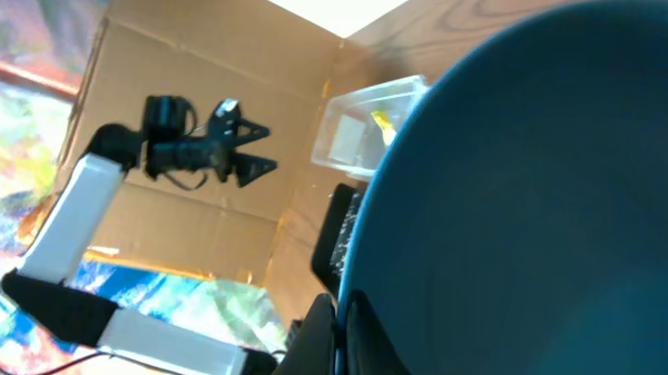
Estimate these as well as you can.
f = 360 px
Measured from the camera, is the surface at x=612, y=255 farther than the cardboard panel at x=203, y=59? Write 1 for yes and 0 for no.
0
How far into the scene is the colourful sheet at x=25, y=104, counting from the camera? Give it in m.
About 0.87 m.
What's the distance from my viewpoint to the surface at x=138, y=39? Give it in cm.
The surface at x=138, y=39 sits about 93 cm away.
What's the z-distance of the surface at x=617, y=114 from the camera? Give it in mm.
It's roughly 140 mm from the lens.
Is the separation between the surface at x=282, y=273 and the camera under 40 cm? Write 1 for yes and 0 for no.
0
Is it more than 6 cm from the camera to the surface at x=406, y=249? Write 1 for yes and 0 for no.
1
